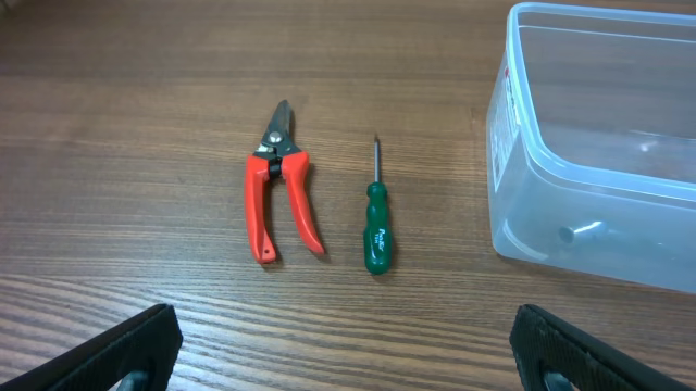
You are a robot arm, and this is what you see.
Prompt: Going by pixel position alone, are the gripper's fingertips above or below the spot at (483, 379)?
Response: In the image, the gripper's fingertips are above the spot at (483, 379).

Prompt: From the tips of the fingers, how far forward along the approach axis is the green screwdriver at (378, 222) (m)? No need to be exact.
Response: 0.14 m forward.

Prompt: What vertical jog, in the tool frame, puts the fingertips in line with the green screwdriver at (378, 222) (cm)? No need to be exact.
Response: It's 5 cm down.

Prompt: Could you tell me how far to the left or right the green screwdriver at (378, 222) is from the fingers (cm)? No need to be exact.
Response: Something like 2 cm to the right.

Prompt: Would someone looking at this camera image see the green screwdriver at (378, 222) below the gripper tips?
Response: No.

